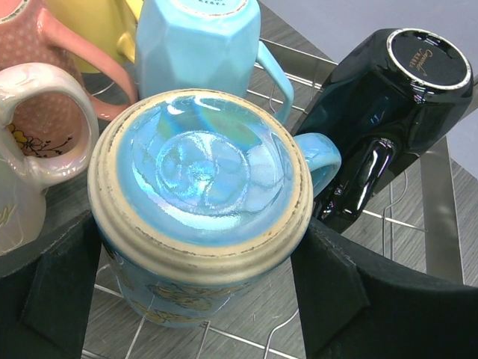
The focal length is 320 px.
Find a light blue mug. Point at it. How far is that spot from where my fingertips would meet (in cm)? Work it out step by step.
Where the fingertips would meet: pixel (194, 220), depth ≈ 14.9 cm
Light blue mug: pixel (201, 48), depth ≈ 17.0 cm
Forward = object depth - fingertip depth = 17.0 - 14.9 = 2.1 cm
Right of the fingertips ≈ 0.3 cm
Down from the fingertips ≈ -8.8 cm
Straight-line distance = sqrt(forward^2 + right^2 + down^2) = sqrt(2.1^2 + 0.3^2 + (-8.8)^2) = 9.1 cm
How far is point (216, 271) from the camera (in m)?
0.095
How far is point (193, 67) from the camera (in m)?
0.177
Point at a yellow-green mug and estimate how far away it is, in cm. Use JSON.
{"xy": [101, 20], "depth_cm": 23.9}
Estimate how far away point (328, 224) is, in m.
0.208
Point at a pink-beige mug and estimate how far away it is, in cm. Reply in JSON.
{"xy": [7, 33], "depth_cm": 15.7}
